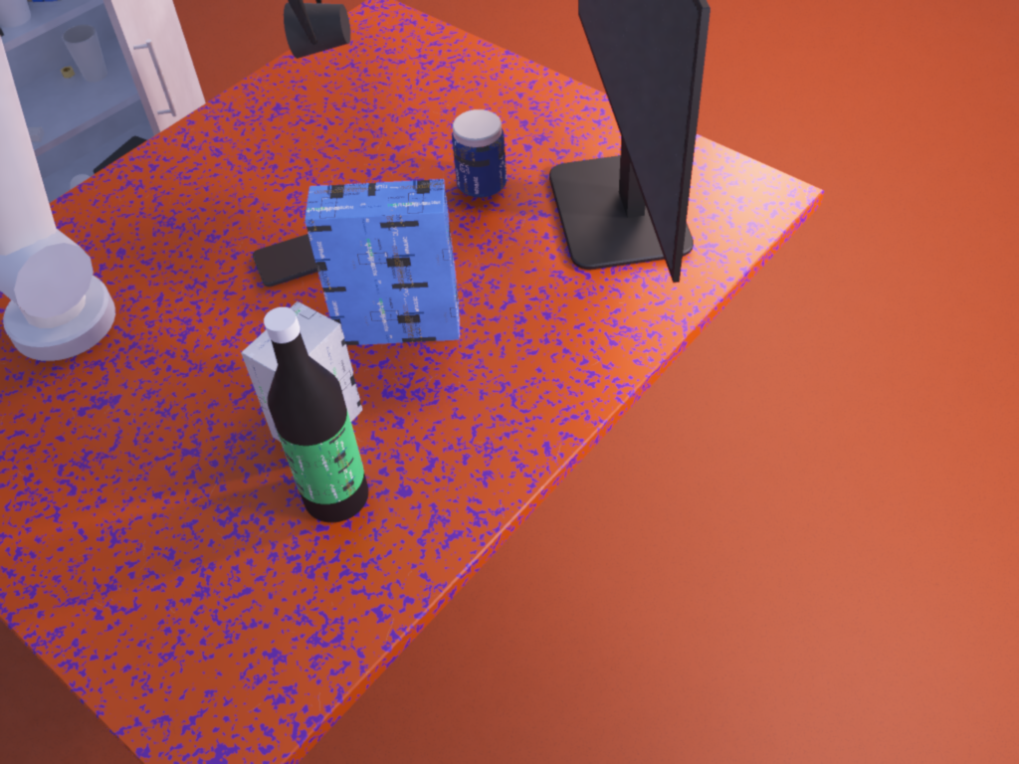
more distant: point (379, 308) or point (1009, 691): point (1009, 691)
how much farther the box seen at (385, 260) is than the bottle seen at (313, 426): 0.2m
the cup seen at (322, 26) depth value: 1.5m
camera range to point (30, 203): 1.2m
